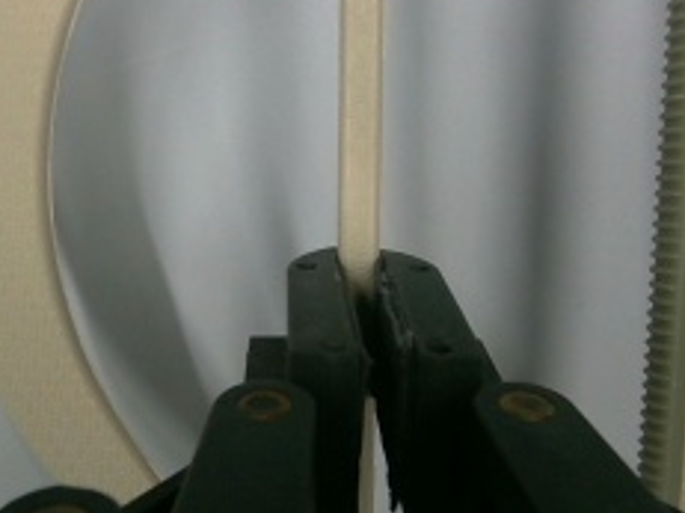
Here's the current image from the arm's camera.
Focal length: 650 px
Q: Looking at this photo, what's the depth of point [277, 309] (inches)?
A: 5.3 inches
Q: Could you estimate how far point [633, 102] is from the camera (inches)?
A: 5.3 inches
Q: closer to camera: point [48, 167] or point [499, 63]?
A: point [48, 167]
